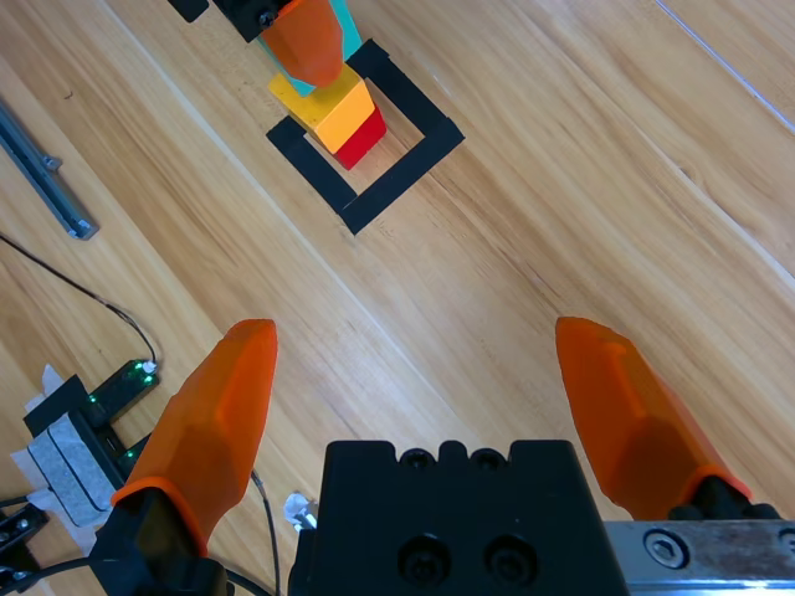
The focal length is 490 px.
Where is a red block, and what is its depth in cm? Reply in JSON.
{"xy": [370, 130], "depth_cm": 32.2}
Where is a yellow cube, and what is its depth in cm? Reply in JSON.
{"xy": [332, 112], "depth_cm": 26.7}
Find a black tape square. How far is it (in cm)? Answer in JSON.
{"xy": [374, 65], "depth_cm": 34.8}
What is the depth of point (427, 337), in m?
0.333
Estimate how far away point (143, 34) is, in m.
0.373
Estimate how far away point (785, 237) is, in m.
0.306
